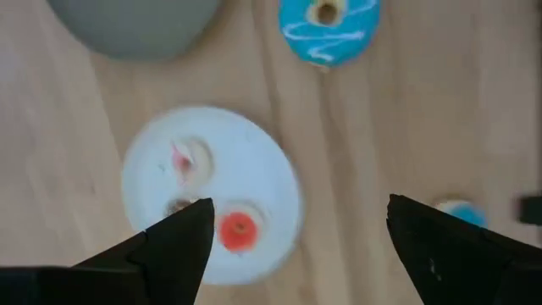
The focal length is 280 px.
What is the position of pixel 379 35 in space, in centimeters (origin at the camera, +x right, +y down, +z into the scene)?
(9.4, -10.6, 24.0)

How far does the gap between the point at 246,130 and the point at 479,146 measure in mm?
219

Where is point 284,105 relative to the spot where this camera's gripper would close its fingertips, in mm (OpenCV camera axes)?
(1, -68, 161)

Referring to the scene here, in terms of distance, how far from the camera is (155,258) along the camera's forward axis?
64 millimetres

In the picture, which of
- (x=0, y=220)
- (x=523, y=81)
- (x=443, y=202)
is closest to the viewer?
(x=523, y=81)

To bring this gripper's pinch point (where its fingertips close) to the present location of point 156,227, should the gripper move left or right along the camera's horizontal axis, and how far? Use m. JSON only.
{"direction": "left", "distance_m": 0.044}

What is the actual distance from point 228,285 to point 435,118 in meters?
0.301

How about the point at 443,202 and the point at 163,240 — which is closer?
the point at 163,240

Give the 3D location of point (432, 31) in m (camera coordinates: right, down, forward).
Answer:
(0.136, -0.105, 0.232)

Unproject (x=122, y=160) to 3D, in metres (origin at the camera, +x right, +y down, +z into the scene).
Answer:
(-0.177, 0.006, 0.320)

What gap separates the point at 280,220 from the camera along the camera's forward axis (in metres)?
0.292

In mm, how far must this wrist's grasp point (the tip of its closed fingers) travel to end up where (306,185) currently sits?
182

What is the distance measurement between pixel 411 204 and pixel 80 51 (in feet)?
1.141

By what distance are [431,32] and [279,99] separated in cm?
14.4

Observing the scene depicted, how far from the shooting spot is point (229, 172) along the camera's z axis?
0.295 m

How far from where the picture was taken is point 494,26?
0.732 feet

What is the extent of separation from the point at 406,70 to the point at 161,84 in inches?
9.48

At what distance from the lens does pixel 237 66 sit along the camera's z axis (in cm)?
26.8

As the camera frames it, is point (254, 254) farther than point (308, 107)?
Yes

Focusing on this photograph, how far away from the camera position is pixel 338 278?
0.313 m

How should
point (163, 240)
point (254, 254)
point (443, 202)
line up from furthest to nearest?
1. point (254, 254)
2. point (443, 202)
3. point (163, 240)

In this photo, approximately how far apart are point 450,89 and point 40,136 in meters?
0.453

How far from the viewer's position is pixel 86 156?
327 millimetres

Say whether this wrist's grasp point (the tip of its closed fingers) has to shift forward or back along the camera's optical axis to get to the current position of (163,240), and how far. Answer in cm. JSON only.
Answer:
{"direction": "back", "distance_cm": 4.0}

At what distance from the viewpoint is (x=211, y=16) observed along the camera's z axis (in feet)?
0.851

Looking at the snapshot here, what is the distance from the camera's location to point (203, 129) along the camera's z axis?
288 mm
